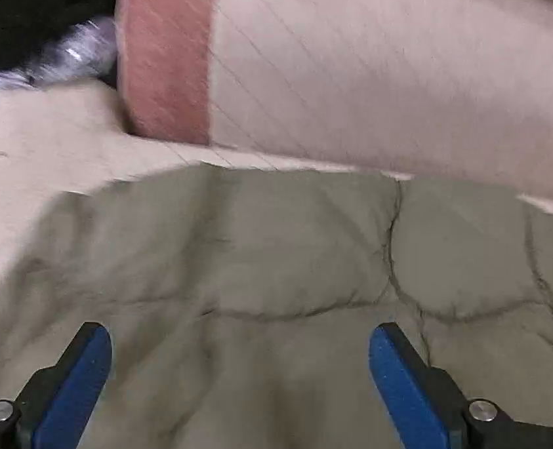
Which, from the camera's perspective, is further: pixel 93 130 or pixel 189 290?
pixel 93 130

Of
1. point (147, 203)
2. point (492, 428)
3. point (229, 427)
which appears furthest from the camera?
point (147, 203)

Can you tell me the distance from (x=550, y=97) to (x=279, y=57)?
0.306 m

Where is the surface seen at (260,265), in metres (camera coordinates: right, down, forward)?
(-0.007, 0.019, 0.186)

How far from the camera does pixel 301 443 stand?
0.138m

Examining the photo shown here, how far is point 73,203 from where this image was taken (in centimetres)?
22.6

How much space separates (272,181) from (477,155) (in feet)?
0.938

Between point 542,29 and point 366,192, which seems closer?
point 366,192

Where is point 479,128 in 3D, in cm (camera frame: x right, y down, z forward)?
(21.4, -9.8, 37.8)

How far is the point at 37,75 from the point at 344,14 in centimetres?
33.2

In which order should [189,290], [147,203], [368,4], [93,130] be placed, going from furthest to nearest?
[93,130] → [368,4] → [147,203] → [189,290]

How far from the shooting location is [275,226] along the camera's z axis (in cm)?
20.0

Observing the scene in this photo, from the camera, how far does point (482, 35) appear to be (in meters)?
0.337

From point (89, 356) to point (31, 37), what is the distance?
433mm

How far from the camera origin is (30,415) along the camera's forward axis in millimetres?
64

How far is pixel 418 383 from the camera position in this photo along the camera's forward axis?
0.086 meters

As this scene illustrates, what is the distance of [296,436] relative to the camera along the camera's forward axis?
0.140 m

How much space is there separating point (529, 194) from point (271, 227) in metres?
0.394

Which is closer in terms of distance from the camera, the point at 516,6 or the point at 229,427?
the point at 229,427

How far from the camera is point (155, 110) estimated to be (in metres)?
0.387

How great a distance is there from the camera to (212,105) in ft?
1.219

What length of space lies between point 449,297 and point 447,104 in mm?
256

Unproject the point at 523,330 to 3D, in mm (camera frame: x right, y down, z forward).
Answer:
(128, 54, 175)
